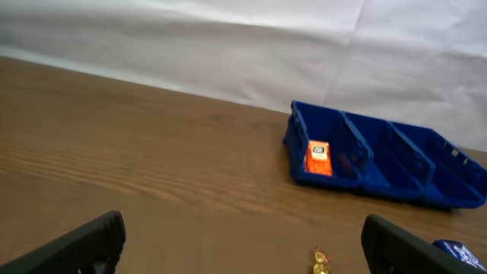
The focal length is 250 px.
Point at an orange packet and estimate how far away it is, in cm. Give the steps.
Location: (316, 160)
Edge pixels: (318, 141), (318, 173)
Apparent size = 173 - 141 = 32 px
Real size ~ 5.2 cm
Distance = focal length * real size / apparent size = 250 * 5.2 / 32 = 40.6 cm
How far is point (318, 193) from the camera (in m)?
0.385
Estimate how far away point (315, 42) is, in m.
0.524
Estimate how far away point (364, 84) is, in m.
0.568
